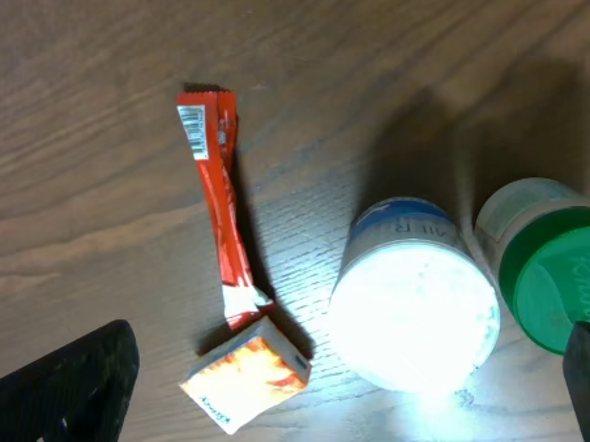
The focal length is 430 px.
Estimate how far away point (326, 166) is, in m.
0.262
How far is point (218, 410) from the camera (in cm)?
28.6
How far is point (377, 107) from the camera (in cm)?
24.9
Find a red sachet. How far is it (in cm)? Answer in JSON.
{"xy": [206, 107], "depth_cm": 24.8}
